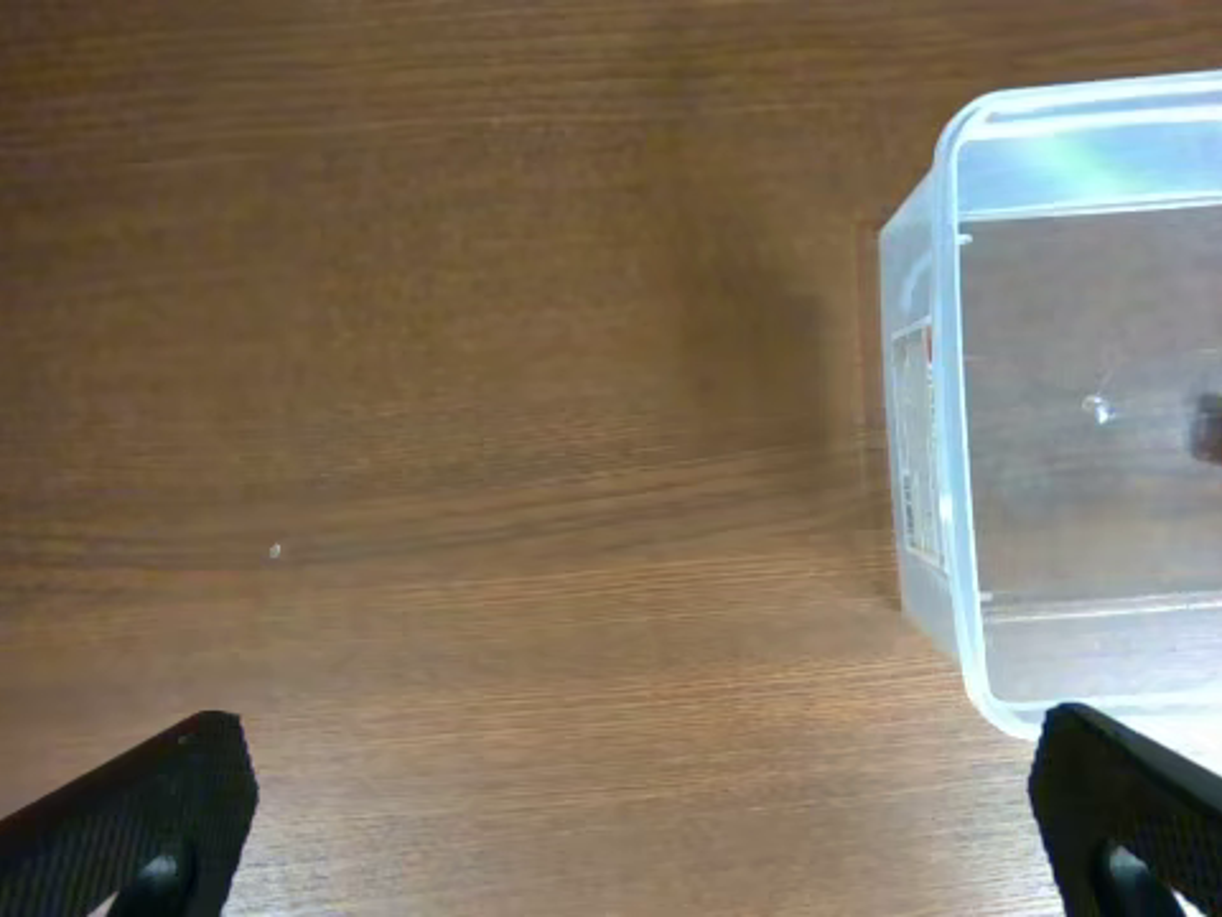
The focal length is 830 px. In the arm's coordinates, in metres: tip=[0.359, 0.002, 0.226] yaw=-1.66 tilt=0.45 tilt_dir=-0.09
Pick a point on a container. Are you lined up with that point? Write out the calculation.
Container: at (1157, 548)
Going straight down, the gripper lands at: (648, 544)
Offset right in the image ≈ 0.205 m
Offset up in the image ≈ -0.001 m
Image right, in the arm's axes = (cos(yaw), sin(yaw)) = (cos(-1.66), sin(-1.66)) = (-0.089, -0.996)
Image up, in the arm's axes = (-sin(yaw), cos(yaw)) = (0.996, -0.089)
Move = offset right × image right + offset up × image up = 0.205 × (-0.089, -0.996) + (-0.001) × (0.996, -0.089) = (-0.019, -0.204) m
Target = tip + move = (0.359, 0.002) + (-0.019, -0.204) = (0.340, -0.202) m
Distance to move = √((-0.019)² + (-0.204)²) = 0.205 m
Lined up (within 0.02 m)? 0.205 ≥ 0.02, so no
